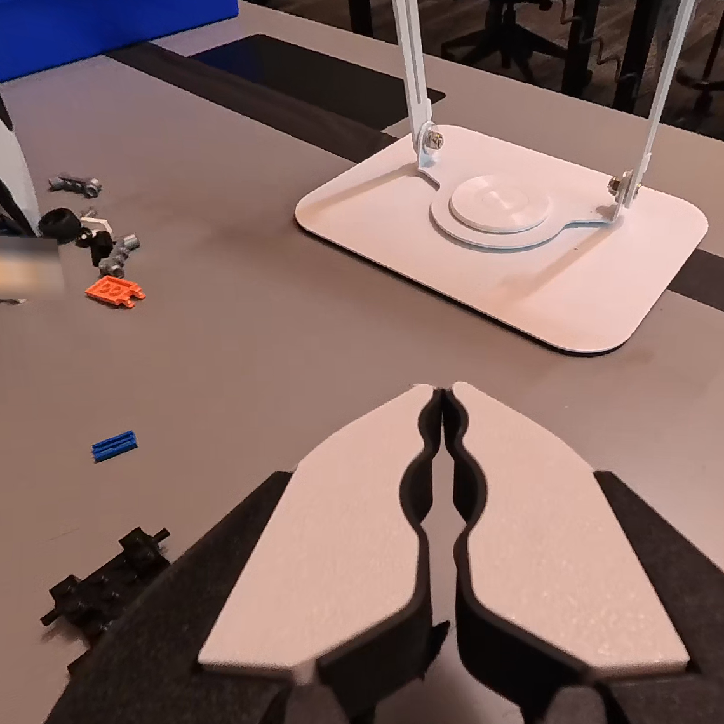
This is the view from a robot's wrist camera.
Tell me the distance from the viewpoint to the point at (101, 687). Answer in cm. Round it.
6 cm
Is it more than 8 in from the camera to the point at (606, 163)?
yes
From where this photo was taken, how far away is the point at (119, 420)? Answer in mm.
248 mm
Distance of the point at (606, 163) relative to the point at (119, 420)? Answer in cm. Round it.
35 cm
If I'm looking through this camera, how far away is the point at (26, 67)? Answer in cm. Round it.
55 cm
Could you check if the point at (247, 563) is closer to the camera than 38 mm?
no
